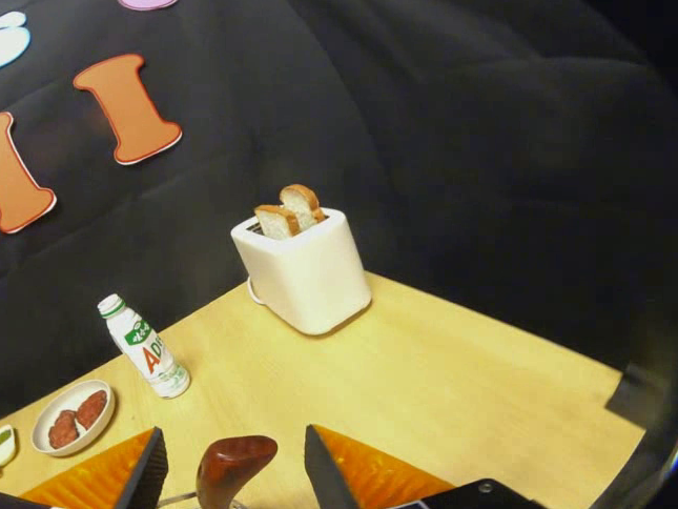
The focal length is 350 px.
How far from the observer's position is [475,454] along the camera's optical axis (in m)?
0.233

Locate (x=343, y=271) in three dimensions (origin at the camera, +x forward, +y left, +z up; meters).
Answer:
(0.425, -0.006, -0.024)

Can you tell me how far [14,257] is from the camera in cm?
46.6

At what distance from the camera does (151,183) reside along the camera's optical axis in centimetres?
63.5

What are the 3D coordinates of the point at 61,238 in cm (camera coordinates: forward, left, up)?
(53.2, 57.2, 5.5)

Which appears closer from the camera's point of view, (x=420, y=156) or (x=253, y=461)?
(x=253, y=461)

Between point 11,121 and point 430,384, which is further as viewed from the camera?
point 11,121

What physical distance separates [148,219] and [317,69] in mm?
637

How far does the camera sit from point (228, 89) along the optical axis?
2.254 feet

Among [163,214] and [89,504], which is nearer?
[89,504]

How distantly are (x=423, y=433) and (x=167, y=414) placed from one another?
13.36 inches

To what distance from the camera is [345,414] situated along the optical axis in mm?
319

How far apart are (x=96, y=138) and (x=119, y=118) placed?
72 millimetres

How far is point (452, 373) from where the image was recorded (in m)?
0.330

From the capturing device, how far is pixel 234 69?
2.243 feet

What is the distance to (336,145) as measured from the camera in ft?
2.876

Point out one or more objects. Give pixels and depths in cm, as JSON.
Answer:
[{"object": "small bottle", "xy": [142, 349], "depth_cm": 36.5}, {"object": "white toaster", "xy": [302, 267], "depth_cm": 39.6}, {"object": "dark wooden spoon", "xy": [226, 484], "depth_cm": 9.5}]

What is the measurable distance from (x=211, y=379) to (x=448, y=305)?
351 mm
